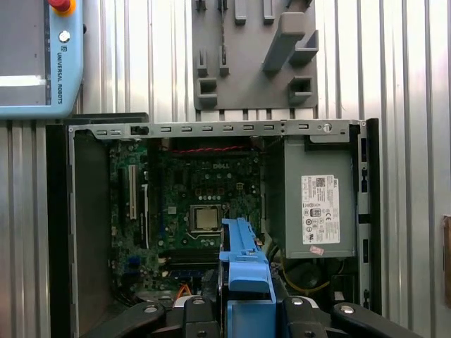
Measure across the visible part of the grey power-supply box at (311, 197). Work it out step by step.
Actual size: about 11.9 cm
Edge pixels: (311, 150), (312, 256)
Apparent size = sqrt((312 - 311)^2 + (256 - 150)^2) = 106 px
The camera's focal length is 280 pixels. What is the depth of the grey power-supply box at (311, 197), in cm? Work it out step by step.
Distance from the camera = focal length * actual size / apparent size = 280 * 11.9 / 106 = 31.4 cm
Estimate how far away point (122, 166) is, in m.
0.450
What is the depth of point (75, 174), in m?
0.304
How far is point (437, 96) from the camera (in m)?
0.476
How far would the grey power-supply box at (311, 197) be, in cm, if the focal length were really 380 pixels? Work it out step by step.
Distance from the camera = focal length * actual size / apparent size = 380 * 11.9 / 106 = 42.7 cm
